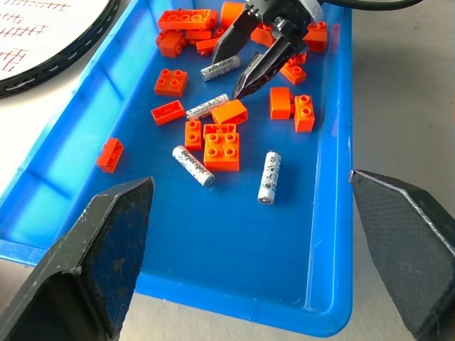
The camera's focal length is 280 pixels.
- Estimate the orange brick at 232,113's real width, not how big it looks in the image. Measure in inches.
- 0.8 inches.
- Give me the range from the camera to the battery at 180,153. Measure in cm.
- 25.2 centimeters.
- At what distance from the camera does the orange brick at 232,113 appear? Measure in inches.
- 10.5 inches.
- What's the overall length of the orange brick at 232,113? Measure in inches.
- 1.2 inches.
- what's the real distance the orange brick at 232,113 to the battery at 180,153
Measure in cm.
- 6.2 centimeters.
